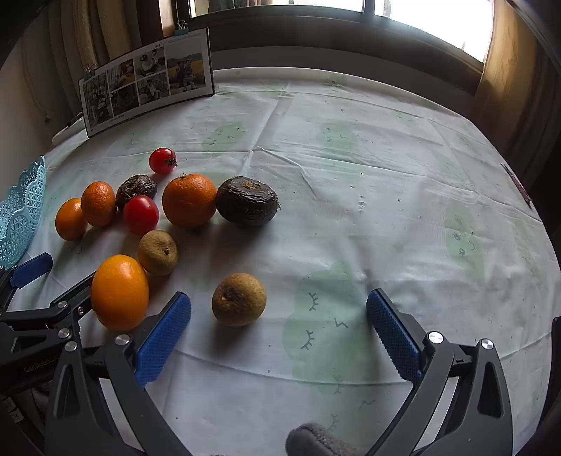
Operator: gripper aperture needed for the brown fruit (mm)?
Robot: The brown fruit is approximately 26 mm in width.
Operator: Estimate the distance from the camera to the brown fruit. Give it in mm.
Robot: The scene depth at the brown fruit is 94 mm.
